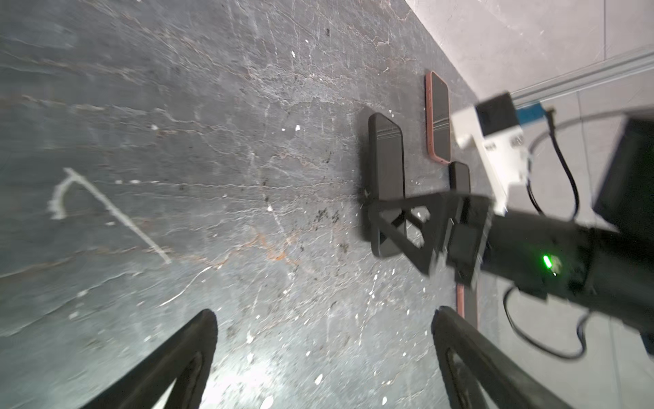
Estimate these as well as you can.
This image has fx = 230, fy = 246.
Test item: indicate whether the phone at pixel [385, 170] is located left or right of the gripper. Right
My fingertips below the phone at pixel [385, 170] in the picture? Yes
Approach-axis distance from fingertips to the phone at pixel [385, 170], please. 18.8 cm
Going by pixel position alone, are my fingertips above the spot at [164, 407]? Yes
